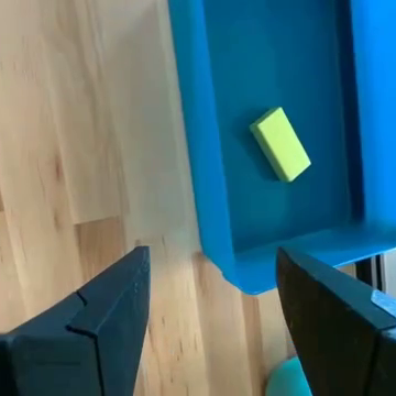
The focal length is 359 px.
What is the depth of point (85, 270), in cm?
27.3
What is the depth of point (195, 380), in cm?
32.2
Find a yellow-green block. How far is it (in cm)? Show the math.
Pixel: (280, 143)
Edges: (264, 115), (298, 176)
Span in pixels = sqrt((298 - 264)^2 + (176 - 115)^2) = 70 px
Physical span ≈ 6.4 cm
Distance from the camera = focal length * physical span / span in pixels = 359 * 6.4 / 70 = 32.8 cm
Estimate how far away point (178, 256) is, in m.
0.30
